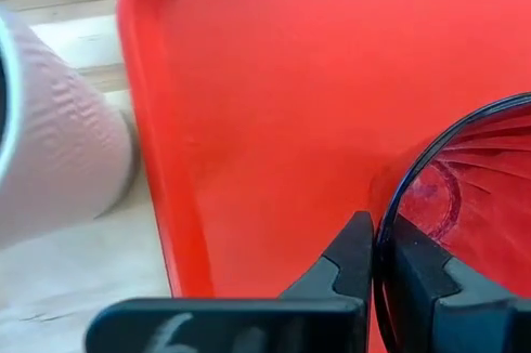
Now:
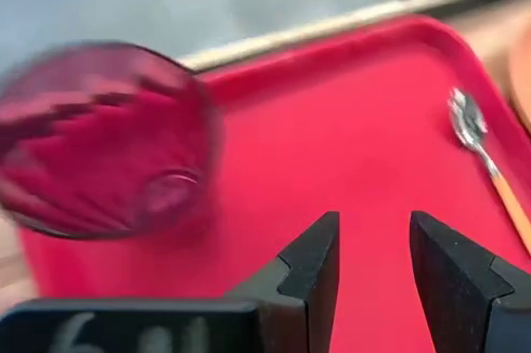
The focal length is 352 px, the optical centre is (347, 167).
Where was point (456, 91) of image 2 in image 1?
out of view
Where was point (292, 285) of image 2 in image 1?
on the gripper
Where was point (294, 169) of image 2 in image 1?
[403, 48]
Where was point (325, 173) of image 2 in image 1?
[437, 62]
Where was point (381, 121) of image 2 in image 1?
[518, 17]
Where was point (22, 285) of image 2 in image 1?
[121, 95]
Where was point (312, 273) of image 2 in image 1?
on the gripper
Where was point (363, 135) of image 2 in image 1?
[491, 29]
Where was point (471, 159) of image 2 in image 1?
out of view
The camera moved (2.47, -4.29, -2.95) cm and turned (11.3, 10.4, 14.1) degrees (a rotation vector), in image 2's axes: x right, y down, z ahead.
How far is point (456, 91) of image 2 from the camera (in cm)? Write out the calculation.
Same point in image 1: out of view, so can't triangulate
Depth by eye ≈ 38.7 cm
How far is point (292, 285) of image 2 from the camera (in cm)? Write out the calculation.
Same point in image 1: it moves with the camera, so can't triangulate
Depth by eye ≈ 6.2 cm
